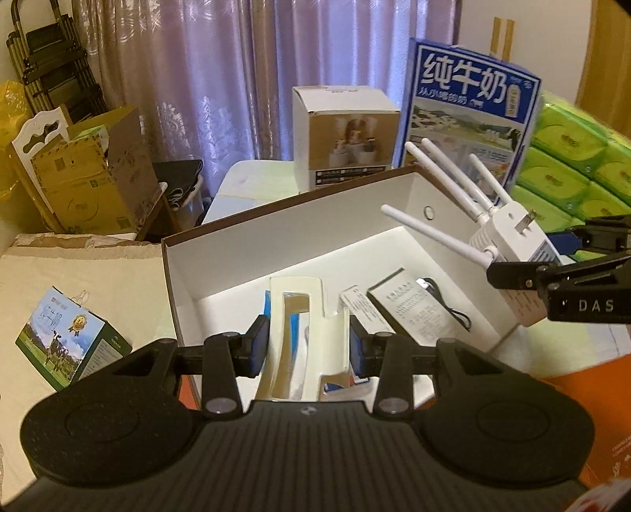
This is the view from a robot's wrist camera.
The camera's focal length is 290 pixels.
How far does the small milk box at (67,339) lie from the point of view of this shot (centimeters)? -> Approx. 45.6 centimeters
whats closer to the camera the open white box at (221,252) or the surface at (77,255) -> The open white box at (221,252)
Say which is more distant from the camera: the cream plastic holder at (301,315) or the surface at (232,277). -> The surface at (232,277)
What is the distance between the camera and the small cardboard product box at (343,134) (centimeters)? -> Approx. 37.2 centimeters
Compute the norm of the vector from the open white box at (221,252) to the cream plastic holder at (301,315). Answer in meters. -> Approx. 0.197 meters
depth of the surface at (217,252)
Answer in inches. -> Approx. 12.7 inches
